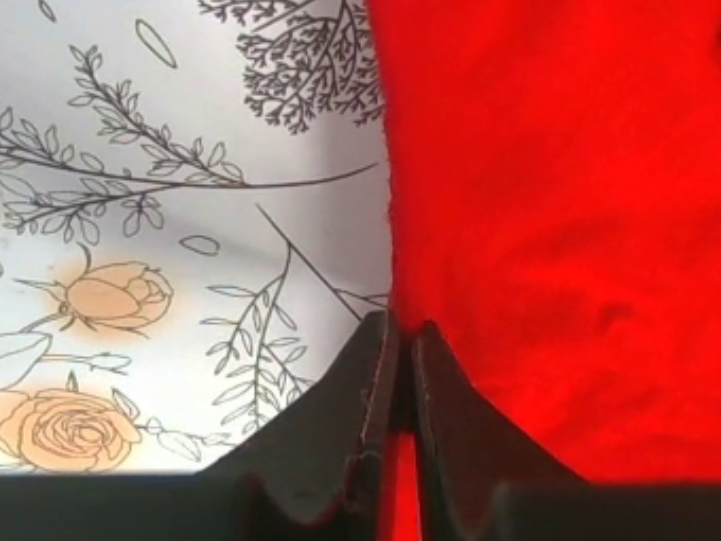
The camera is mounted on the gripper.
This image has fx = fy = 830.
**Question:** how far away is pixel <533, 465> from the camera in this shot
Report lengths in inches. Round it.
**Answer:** 3 inches

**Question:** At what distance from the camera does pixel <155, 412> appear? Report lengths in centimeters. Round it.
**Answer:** 18 centimeters

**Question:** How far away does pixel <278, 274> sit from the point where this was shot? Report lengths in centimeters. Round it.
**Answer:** 16 centimeters

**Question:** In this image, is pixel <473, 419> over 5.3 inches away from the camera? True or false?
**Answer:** false

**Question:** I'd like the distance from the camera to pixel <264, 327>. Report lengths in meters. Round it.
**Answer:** 0.17 meters

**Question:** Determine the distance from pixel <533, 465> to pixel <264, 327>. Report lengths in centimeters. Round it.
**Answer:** 9 centimeters

